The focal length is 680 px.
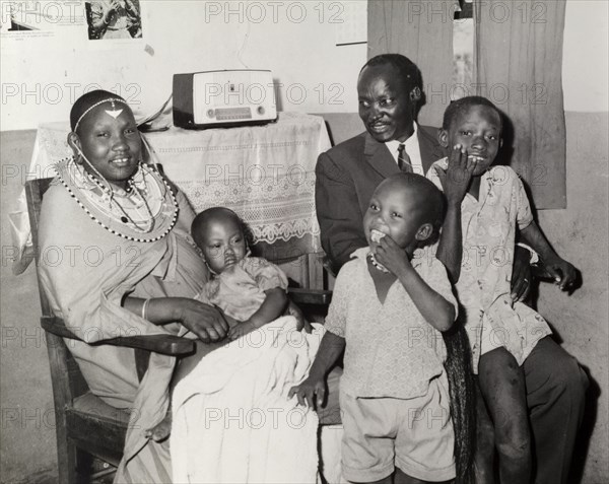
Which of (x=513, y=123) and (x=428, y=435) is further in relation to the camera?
(x=513, y=123)

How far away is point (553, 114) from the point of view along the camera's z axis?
288cm

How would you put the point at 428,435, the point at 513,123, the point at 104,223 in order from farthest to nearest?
the point at 513,123 > the point at 104,223 > the point at 428,435

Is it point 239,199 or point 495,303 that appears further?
point 239,199

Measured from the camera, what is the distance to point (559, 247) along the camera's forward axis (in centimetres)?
303

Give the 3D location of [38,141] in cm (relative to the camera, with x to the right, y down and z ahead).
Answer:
(-118, -44, 302)

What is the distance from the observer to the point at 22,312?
10.5 feet

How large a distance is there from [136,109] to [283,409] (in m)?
2.09

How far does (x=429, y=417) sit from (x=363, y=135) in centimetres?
126

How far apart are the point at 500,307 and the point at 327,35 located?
228cm

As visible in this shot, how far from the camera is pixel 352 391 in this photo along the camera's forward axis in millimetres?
2078

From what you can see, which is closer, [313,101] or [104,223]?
[104,223]

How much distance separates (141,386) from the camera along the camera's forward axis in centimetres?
228

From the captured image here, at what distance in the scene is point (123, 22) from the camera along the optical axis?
3.50 m

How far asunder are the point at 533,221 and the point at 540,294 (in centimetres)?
60

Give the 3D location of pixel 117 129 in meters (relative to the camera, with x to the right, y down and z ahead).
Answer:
(-0.67, -0.40, 2.44)

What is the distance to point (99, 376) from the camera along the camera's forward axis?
2459 mm

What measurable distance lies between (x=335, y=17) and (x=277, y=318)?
7.47ft

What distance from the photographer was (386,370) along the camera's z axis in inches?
80.3

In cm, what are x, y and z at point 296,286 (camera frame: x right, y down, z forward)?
(-4, 26, 404)

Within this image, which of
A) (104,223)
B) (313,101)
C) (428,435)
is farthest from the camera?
(313,101)

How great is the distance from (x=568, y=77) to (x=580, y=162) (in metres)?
0.36

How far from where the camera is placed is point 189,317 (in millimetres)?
2301
